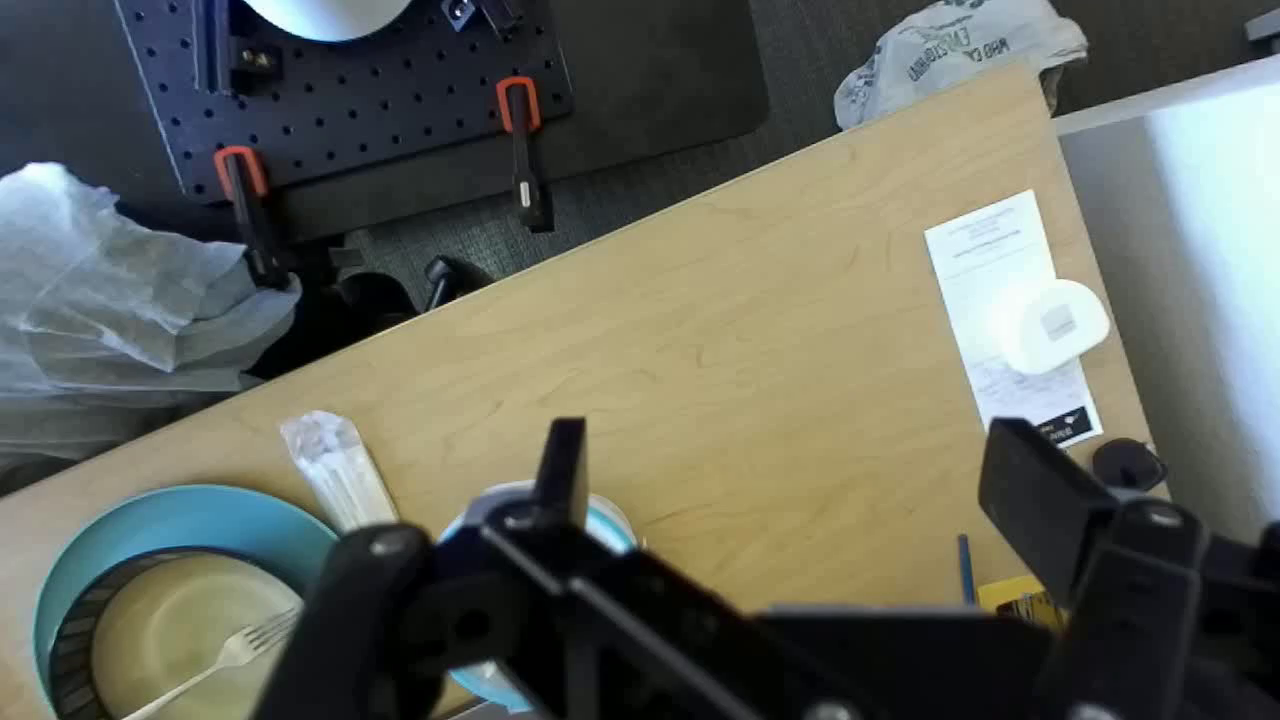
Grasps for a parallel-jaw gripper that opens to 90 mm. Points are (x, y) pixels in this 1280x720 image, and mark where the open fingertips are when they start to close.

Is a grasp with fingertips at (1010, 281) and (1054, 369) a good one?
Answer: Yes

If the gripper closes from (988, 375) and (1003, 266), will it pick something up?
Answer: No

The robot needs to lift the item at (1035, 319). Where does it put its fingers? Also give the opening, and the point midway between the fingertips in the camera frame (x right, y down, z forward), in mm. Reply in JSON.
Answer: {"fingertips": [[1029, 377], [1053, 269]], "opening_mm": 90, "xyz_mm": [325, -31, 602]}

